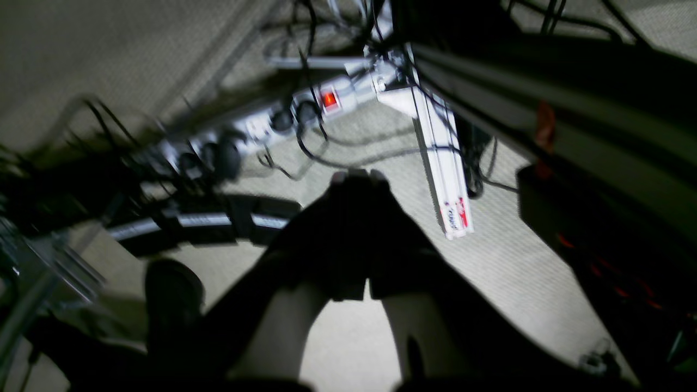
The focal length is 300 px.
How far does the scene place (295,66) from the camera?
0.433m

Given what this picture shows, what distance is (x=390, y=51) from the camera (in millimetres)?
399

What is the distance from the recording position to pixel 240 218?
0.544 m

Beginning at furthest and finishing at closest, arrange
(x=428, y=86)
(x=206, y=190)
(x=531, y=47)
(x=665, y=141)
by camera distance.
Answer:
(x=206, y=190), (x=428, y=86), (x=531, y=47), (x=665, y=141)

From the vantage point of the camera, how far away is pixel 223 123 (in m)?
0.440

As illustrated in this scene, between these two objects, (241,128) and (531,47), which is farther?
(241,128)

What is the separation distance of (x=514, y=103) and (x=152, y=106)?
0.500 m

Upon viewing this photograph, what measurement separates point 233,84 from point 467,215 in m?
0.489

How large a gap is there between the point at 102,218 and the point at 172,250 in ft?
0.460

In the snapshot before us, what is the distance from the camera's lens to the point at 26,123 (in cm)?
46.2

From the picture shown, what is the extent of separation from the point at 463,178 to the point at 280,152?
0.340 m

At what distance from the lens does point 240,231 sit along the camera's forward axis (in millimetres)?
560

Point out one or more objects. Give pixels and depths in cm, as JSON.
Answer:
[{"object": "power strip", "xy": [261, 123], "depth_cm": 43.5}, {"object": "white aluminium leg", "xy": [444, 173], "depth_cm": 54.8}]

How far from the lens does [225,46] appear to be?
1.361 feet

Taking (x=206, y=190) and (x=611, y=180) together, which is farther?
(x=206, y=190)

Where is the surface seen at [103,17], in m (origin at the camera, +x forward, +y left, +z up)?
(0.384, 0.331, 0.241)

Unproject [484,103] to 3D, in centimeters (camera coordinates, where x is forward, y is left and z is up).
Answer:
(23.8, -10.5, 7.8)

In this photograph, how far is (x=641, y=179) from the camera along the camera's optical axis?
12.3 cm
